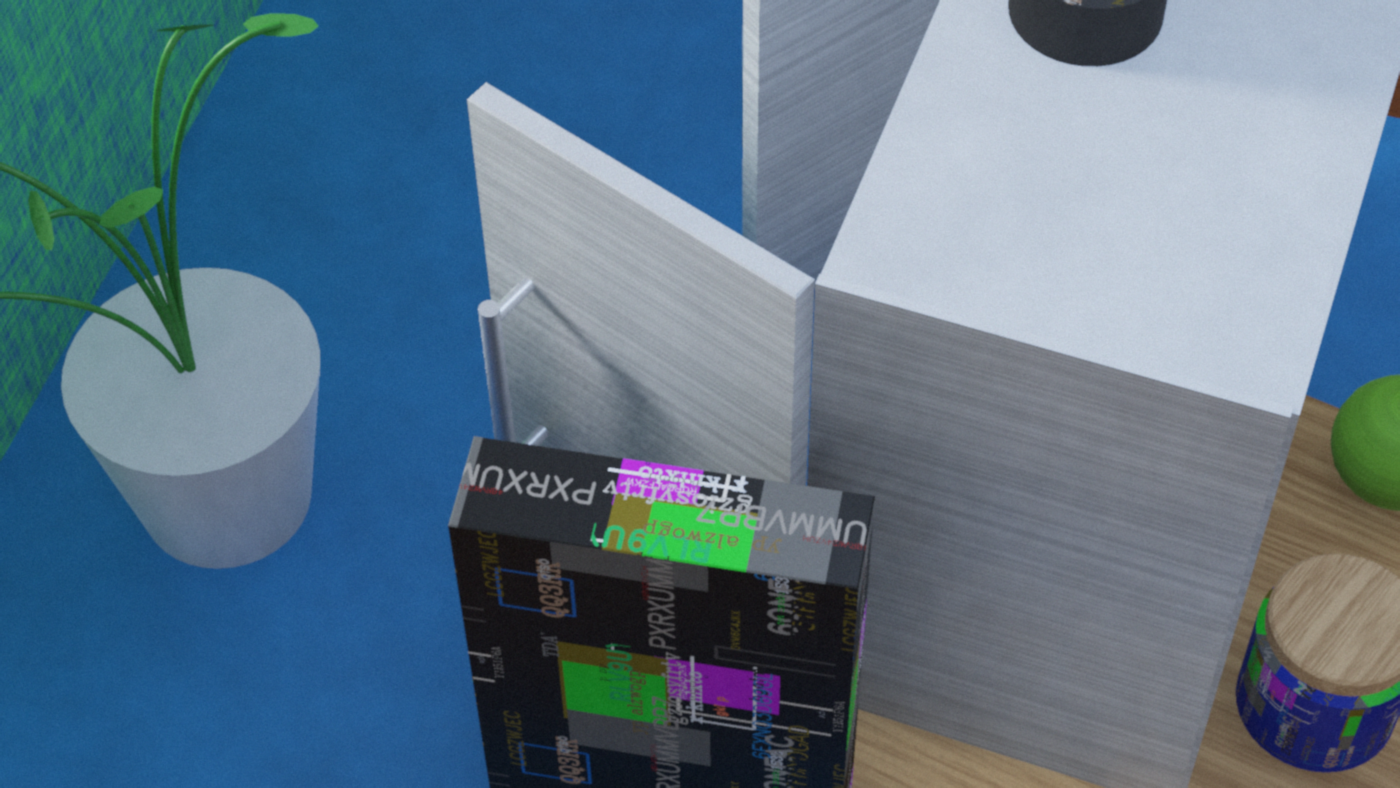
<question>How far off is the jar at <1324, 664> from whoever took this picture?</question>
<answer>1.39 metres.</answer>
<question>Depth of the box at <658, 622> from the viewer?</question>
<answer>I'd estimate 1.26 metres.</answer>
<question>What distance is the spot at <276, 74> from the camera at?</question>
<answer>That's 1.78 metres.</answer>
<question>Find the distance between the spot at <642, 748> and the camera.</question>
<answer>That's 1.37 metres.</answer>
